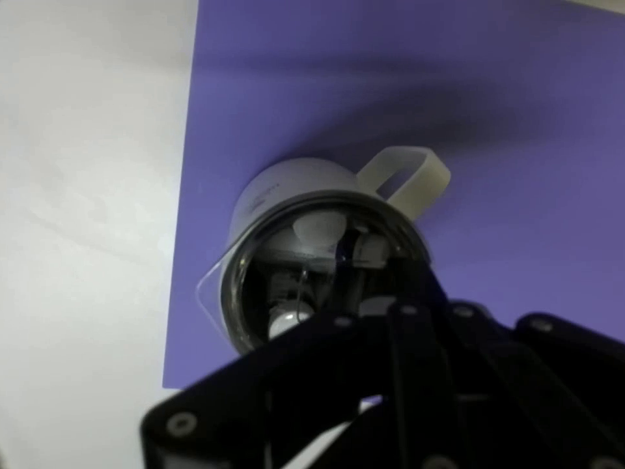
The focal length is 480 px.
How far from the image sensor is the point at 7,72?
0.24 metres

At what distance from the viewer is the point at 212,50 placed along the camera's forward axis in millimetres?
246

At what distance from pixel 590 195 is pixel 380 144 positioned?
0.455ft

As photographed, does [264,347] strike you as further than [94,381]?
No

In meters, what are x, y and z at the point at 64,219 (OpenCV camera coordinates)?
(-0.135, -0.008, 0.263)

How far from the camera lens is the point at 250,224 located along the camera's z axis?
17.8cm

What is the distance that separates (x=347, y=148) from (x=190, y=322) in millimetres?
139

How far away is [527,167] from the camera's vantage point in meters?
0.28

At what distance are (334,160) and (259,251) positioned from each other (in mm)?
99

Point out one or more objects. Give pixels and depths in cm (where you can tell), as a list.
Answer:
- lid (319, 228): 18.6 cm
- mug (294, 175)

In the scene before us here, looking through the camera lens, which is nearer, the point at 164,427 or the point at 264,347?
the point at 164,427

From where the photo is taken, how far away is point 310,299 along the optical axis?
196mm

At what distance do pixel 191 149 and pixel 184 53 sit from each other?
4.8cm

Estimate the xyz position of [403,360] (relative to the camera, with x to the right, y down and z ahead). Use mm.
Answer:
(19, 26, 98)

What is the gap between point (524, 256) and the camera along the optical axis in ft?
0.99

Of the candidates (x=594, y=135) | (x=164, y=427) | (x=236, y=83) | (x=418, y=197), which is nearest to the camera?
(x=164, y=427)

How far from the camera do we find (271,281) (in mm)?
196

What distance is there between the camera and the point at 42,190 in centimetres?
25.7
